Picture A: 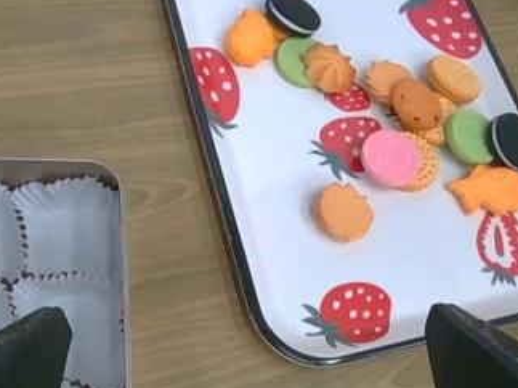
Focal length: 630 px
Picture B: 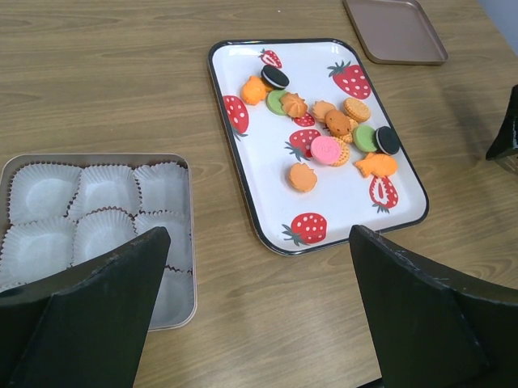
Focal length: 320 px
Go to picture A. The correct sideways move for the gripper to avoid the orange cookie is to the left.
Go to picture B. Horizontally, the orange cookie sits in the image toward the right.
